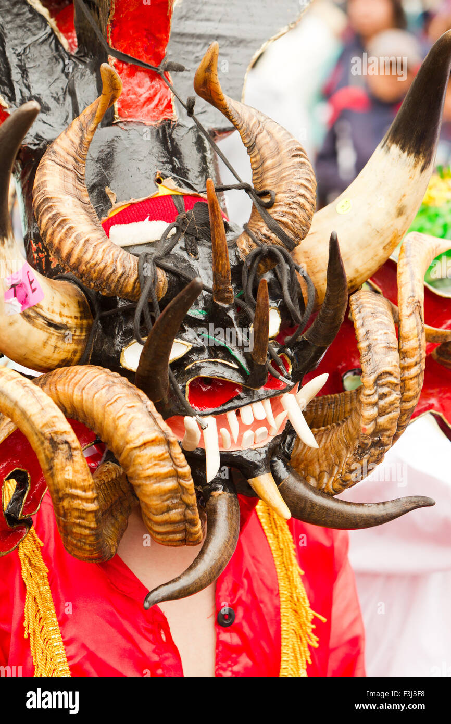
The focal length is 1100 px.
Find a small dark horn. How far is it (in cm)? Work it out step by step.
Position in the image: (334, 508)
Edges: (279, 489), (434, 504)
Apparent size = √((434 - 279)² + (504 - 489)²) = 156 px
Actual size ≈ 17.8 cm
Depth = focal length × actual size / apparent size = 1100 × 17.8 / 156 = 125.5 cm
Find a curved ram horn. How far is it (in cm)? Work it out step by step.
Position in the image: (77, 206)
Edges: (103, 63), (103, 293)
Apparent size = 293 - 63 = 230 px
Actual size ≈ 25.0 cm
Depth = focal length × actual size / apparent size = 1100 × 25.0 / 230 = 119.6 cm
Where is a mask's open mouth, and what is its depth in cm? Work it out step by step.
Position in the image: (244, 426)
Edges: (182, 444), (322, 383)
Apparent size = √((322 - 182)² + (444 - 383)²) = 153 px
Actual size ≈ 17.1 cm
Depth = focal length × actual size / apparent size = 1100 × 17.1 / 153 = 122.9 cm
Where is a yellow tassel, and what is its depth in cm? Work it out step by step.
Position in the image: (289, 597)
Edges: (262, 500), (304, 675)
Apparent size = √((304 - 262)² + (675 - 500)²) = 180 px
Actual size ≈ 24.9 cm
Depth = focal length × actual size / apparent size = 1100 × 24.9 / 180 = 152.2 cm
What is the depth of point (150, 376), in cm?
116.3
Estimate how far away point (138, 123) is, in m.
1.384
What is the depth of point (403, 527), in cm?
209.2
